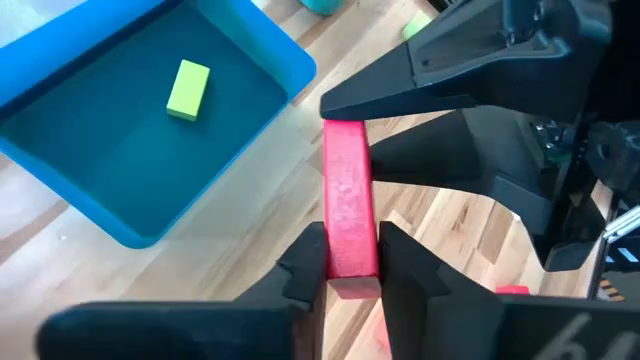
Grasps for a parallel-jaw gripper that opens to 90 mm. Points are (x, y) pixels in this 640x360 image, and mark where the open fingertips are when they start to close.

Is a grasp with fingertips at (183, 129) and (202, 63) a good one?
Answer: Yes

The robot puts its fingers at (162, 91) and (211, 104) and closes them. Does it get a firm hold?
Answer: Yes

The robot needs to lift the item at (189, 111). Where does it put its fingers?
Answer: [[164, 86], [212, 101]]

